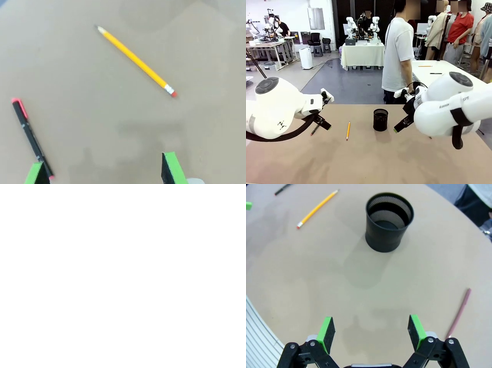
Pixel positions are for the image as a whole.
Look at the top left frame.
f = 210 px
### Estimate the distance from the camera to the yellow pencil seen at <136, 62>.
29.0 centimeters

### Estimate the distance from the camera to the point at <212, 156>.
25.1 centimeters

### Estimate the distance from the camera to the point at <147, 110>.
27.7 centimeters

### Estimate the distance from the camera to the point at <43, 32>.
32.9 centimeters

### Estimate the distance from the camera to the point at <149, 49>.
29.6 centimeters

